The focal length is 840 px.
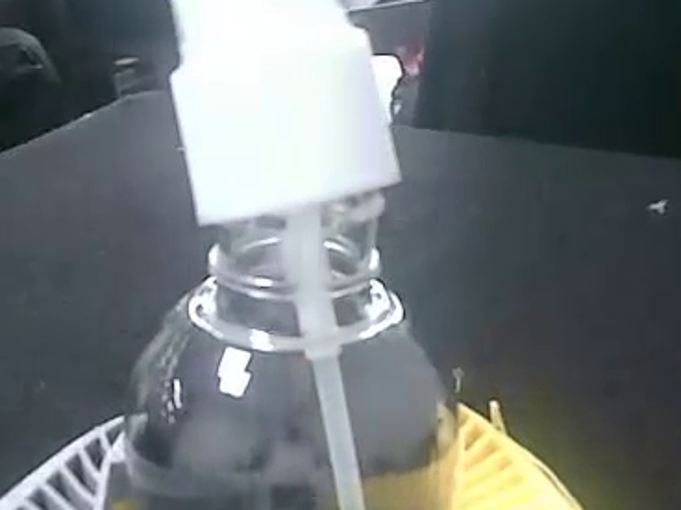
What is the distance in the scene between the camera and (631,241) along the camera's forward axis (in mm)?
347

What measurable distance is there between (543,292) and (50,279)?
0.623 feet

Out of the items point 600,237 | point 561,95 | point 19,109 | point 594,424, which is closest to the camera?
point 594,424

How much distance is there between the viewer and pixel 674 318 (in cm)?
29.8

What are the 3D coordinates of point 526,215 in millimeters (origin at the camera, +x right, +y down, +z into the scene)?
(79, -17, 370)

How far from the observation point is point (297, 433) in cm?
9.3

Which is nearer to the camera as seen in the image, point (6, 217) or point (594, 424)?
point (594, 424)

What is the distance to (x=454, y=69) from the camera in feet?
2.060

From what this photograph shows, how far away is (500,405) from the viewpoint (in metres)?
0.258

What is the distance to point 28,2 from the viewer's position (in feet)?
6.256

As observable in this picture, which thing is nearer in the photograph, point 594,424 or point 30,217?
point 594,424

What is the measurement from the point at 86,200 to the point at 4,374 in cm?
13.9

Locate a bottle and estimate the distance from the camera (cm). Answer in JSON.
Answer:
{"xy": [282, 401], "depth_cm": 9.3}

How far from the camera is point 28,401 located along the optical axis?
0.261 m

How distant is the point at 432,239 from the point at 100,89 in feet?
6.308

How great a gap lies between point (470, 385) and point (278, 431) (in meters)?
0.181

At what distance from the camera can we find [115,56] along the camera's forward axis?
2.114 metres

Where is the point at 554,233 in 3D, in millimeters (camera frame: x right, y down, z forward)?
(87, -9, 355)
